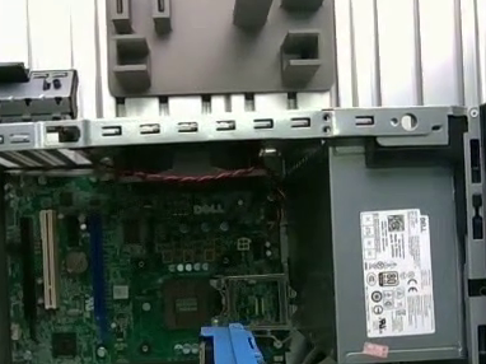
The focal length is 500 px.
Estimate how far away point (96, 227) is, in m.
0.444
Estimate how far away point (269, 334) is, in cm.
43.9
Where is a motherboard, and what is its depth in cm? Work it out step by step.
Location: (125, 264)
Edges: (10, 308), (290, 304)
Apparent size = sqrt((290 - 10)^2 + (308 - 304)^2) = 280 px
Actual size: about 24.6 cm
Depth = focal length * actual size / apparent size = 500 * 24.6 / 280 = 43.9 cm
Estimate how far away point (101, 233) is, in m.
0.444
